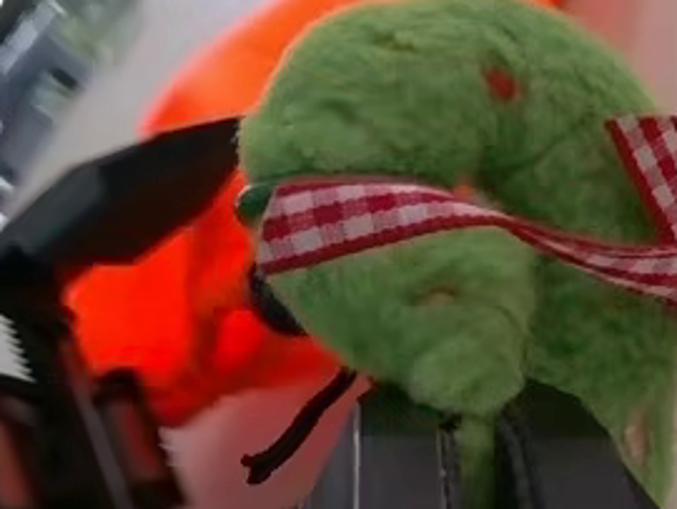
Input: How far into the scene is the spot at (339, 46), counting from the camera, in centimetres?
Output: 10.0 centimetres.
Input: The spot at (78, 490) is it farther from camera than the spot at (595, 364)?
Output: Yep.
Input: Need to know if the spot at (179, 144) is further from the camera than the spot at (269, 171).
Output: Yep.
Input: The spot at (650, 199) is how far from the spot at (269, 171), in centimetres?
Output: 3.9 centimetres.
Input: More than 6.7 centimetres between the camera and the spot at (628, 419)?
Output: Yep.
